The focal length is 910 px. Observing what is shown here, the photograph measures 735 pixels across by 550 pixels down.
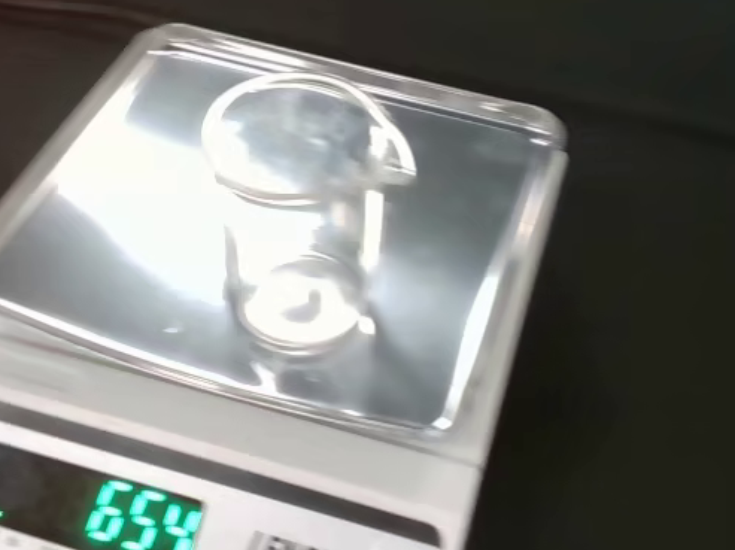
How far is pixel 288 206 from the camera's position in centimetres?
33.9

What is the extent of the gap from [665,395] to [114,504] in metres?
0.220

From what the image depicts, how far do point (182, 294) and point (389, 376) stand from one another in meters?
0.078

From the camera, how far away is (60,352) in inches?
12.34

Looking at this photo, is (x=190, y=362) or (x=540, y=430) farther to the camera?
(x=540, y=430)

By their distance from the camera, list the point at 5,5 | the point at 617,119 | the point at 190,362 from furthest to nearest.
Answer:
the point at 5,5
the point at 617,119
the point at 190,362

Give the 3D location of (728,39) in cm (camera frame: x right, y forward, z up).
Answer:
(20.3, 52.1, 13.3)

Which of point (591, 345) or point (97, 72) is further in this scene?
point (97, 72)

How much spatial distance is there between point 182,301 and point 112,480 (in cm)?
6.3

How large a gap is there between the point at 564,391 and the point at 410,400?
109mm

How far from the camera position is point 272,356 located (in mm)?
298

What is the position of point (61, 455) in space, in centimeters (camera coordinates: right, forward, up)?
(-10.1, 30.2, -6.0)

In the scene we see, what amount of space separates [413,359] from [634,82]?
0.883 feet

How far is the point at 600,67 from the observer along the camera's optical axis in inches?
19.80

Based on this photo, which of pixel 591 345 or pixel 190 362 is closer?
pixel 190 362

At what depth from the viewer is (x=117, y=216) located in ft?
1.092

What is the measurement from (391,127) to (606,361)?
13.3cm

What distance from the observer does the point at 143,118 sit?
36.3 centimetres

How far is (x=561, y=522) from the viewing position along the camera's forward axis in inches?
13.43

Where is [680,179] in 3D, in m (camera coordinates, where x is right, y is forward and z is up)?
(0.153, 0.451, 0.047)

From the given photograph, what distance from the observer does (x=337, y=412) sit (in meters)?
0.286

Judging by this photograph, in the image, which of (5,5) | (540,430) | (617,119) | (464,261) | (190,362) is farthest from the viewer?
(5,5)

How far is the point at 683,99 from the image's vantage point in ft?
1.603
